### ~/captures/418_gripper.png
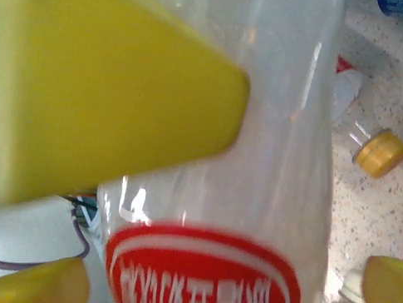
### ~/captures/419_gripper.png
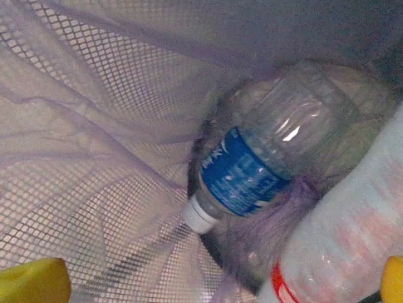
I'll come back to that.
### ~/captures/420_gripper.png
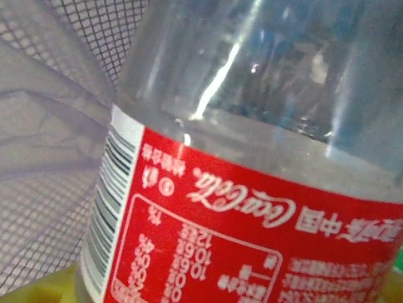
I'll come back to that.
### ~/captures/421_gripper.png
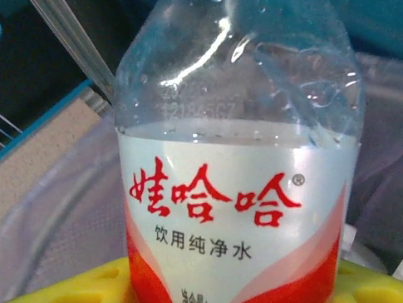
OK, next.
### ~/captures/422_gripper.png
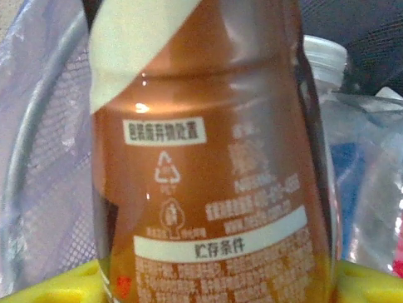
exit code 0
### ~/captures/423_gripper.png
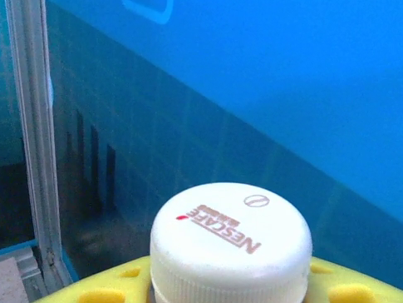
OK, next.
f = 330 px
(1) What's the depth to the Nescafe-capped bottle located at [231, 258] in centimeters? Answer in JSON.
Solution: {"answer_cm": 5.7}
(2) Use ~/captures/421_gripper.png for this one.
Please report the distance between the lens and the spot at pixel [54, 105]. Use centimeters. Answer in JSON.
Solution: {"answer_cm": 59.8}
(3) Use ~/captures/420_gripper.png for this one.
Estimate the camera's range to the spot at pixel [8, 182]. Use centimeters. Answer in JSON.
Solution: {"answer_cm": 10.8}
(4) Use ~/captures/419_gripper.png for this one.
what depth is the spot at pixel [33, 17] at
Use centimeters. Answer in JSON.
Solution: {"answer_cm": 11.8}
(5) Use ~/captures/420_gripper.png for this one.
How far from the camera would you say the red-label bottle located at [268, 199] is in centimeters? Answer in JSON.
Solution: {"answer_cm": 4.6}
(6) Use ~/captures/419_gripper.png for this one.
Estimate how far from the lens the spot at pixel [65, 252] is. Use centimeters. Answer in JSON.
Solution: {"answer_cm": 17.4}
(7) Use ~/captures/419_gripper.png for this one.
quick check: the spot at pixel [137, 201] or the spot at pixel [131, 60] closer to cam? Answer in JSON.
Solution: {"answer": "spot at pixel [131, 60]"}
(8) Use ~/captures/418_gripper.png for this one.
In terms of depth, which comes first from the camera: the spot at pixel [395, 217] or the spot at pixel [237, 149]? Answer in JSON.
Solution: {"answer": "spot at pixel [237, 149]"}
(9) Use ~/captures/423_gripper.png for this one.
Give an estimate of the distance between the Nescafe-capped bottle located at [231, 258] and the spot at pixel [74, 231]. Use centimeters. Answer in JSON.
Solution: {"answer_cm": 51.8}
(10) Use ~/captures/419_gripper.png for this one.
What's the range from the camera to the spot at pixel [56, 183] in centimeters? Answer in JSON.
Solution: {"answer_cm": 16.8}
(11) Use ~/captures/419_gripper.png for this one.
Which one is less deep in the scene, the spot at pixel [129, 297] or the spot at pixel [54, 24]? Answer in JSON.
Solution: {"answer": "spot at pixel [54, 24]"}
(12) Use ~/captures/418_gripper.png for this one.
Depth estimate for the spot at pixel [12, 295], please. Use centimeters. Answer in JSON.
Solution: {"answer_cm": 7.2}
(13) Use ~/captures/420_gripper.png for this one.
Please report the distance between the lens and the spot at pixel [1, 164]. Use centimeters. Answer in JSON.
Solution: {"answer_cm": 10.3}
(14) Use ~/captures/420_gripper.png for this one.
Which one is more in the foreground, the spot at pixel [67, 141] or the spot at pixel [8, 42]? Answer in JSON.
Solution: {"answer": "spot at pixel [8, 42]"}
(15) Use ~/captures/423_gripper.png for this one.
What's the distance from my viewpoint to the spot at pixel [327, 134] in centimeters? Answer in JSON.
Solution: {"answer_cm": 13.6}
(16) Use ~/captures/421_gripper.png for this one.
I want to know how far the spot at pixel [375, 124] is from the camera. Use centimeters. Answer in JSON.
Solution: {"answer_cm": 17.3}
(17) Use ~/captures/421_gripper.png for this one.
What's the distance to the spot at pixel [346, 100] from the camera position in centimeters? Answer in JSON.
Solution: {"answer_cm": 6.4}
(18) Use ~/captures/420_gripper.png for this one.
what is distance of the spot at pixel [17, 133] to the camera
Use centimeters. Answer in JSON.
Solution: {"answer_cm": 10.3}
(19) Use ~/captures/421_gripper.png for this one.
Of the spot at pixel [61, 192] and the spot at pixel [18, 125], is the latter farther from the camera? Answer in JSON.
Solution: {"answer": true}
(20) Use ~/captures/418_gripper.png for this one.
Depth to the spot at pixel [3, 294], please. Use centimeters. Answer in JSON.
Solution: {"answer_cm": 7.3}
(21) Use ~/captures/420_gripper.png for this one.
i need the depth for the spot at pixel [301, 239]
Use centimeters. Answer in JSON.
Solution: {"answer_cm": 4.6}
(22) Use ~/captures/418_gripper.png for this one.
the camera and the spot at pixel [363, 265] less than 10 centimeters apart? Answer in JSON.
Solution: {"answer": false}
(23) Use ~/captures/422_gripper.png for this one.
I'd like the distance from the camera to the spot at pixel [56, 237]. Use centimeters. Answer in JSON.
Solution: {"answer_cm": 13.6}
